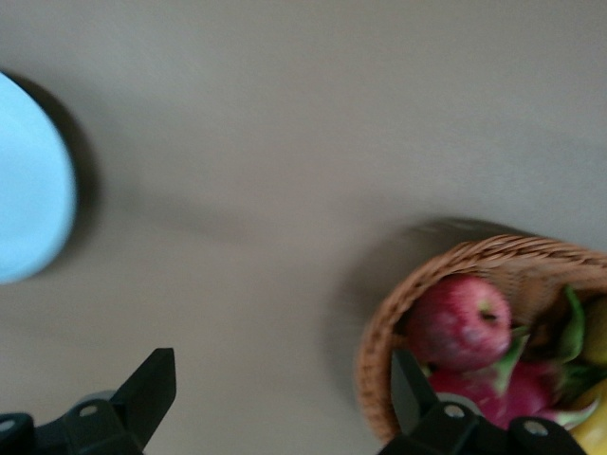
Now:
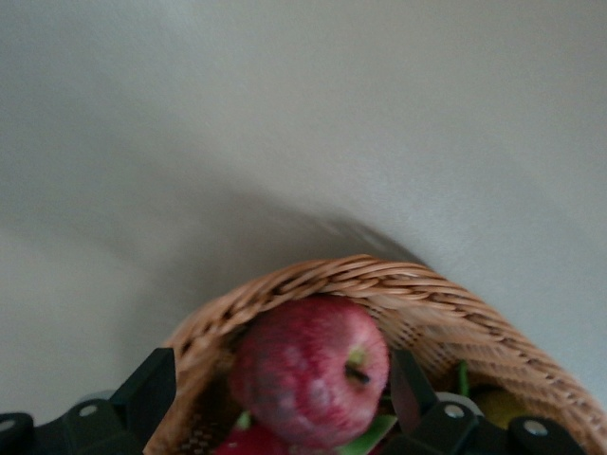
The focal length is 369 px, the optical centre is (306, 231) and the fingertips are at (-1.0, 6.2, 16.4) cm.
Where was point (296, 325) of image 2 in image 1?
[439, 300]
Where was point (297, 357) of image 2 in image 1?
[448, 318]
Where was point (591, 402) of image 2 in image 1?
out of view
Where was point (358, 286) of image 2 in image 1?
[468, 263]
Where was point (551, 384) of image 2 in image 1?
out of view
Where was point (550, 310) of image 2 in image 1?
out of view
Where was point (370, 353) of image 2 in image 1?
[491, 301]
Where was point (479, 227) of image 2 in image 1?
[539, 185]
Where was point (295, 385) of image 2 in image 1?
[453, 333]
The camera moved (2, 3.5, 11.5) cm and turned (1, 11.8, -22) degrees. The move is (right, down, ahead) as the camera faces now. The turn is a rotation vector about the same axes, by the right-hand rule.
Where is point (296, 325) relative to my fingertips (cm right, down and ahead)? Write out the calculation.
Match in image 1: (439, 300)
Lens distortion: small
Corrected for the turn = (439, 300) rotated by (-1, -11.8, 22) degrees = (325, 333)
Shift in x = 325 − 296 = 29 px
Pixels from centre = 325 − 306 = 19 px
Depth = (focal length × move right − pixels from centre × move ahead) ÷ shift = (369 × 2 − 19 × 11.5) ÷ 29 = (738 − 218.5) ÷ 29 = 519.5 ÷ 29 = 17.9 cm
Right of the camera = (x − centre x) × depth ÷ focal length = (296 − 306) × 17.9 ÷ 369 = -0.5 cm
Down from the camera = (y − centre y) × depth ÷ focal length = (325 − 231) × 17.9 ÷ 369 = 4.6 cm
Offset = (right, down, depth) − fingertips = (-0.5, 4.6, 17.9) − (-1.0, 6.2, 16.4) = (0.5, -1.6, 1.5) cm
If I closed now, would that point be between the fingertips? no
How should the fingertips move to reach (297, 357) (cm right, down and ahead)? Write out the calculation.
Match in image 1: (448, 318)
Lens distortion: small
Corrected for the turn = (448, 318) rotated by (-1, -11.8, 22) degrees = (327, 352)
Shift in x = 327 − 297 = 30 px
Pixels from centre = 327 − 306 = 21 px
Depth = (focal length × move right − pixels from centre × move ahead) ÷ shift = (369 × 2 − 21 × 11.5) ÷ 30 = (738 − 241.5) ÷ 30 = 496.5 ÷ 30 = 16.6 cm
Right of the camera = (x − centre x) × depth ÷ focal length = (297 − 306) × 16.6 ÷ 369 = -0.4 cm
Down from the camera = (y − centre y) × depth ÷ focal length = (357 − 231) × 16.6 ÷ 369 = 5.7 cm
Offset = (right, down, depth) − fingertips = (-0.4, 5.7, 16.6) − (-1.0, 6.2, 16.4) = (0.6, -0.5, 0.2) cm
If I closed now, would that point be between the fingertips? yes
